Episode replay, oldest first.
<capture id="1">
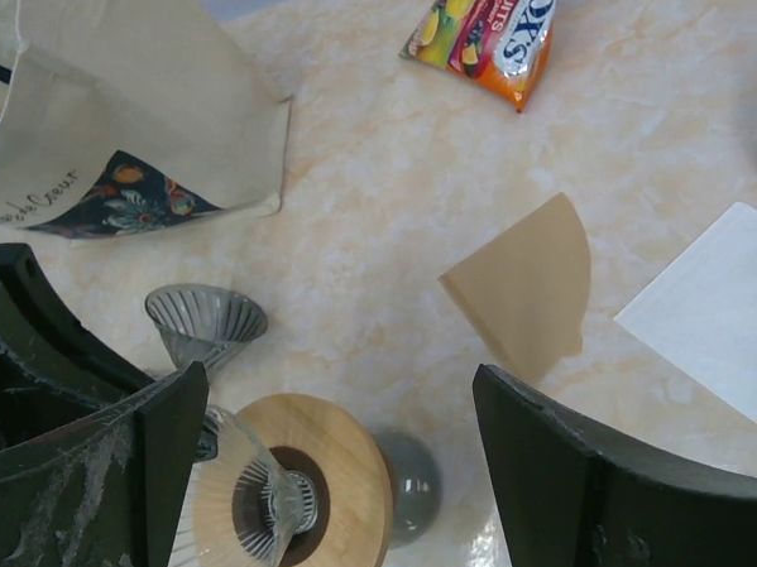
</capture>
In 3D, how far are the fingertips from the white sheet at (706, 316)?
29.7 cm
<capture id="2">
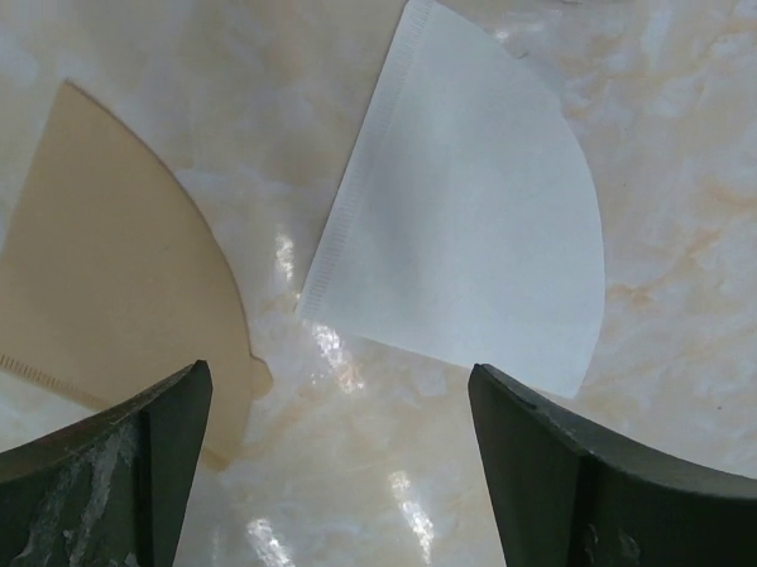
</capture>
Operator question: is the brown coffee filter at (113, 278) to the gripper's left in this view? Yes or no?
yes
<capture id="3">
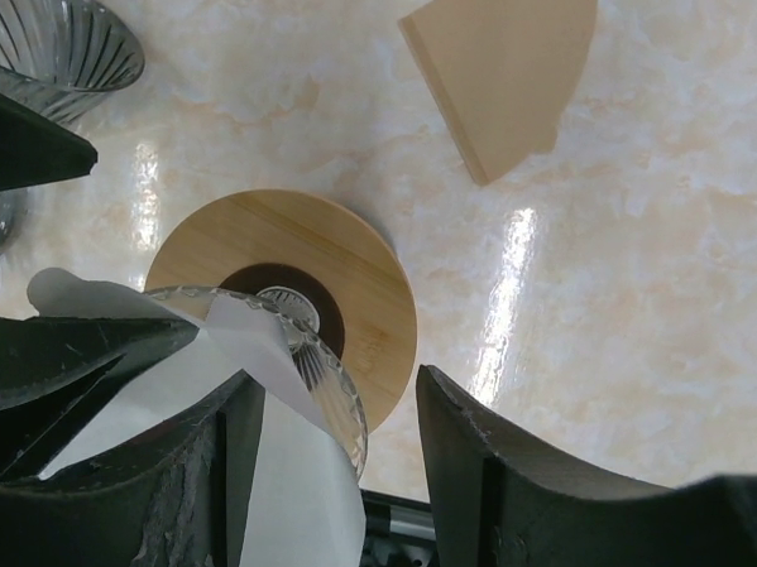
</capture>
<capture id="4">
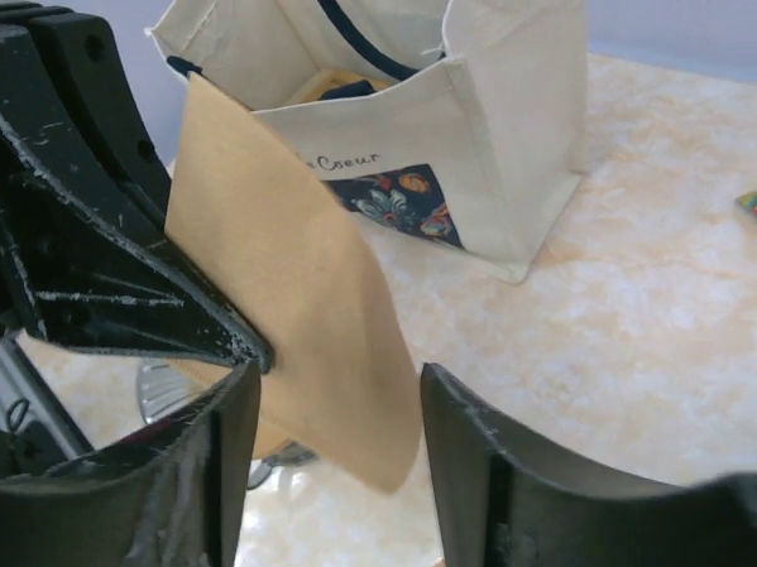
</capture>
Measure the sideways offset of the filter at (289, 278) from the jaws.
left: 1.5 cm
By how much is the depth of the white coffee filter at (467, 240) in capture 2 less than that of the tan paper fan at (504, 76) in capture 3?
12.4 cm
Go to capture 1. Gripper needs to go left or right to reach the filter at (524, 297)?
right
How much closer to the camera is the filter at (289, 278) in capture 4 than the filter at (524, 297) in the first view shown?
23.1 cm
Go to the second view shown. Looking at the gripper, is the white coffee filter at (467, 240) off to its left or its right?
right
